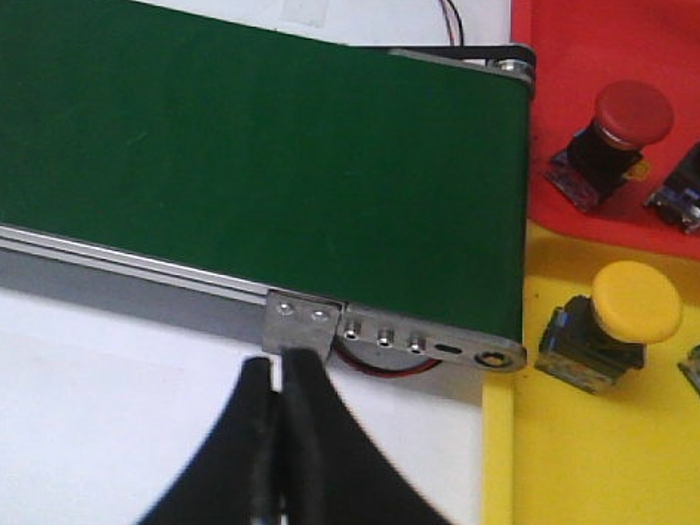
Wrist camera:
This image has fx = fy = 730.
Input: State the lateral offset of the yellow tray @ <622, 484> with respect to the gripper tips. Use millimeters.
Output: Right by 160 mm.
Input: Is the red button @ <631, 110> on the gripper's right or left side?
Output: Right.
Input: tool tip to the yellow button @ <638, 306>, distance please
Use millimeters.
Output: Roughly 246 mm.
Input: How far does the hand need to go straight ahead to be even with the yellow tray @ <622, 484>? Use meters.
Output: Roughly 0.183 m.
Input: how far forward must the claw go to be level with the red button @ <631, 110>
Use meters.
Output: Roughly 0.260 m.
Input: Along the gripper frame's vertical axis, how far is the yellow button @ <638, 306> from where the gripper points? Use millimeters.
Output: Down by 75 mm.
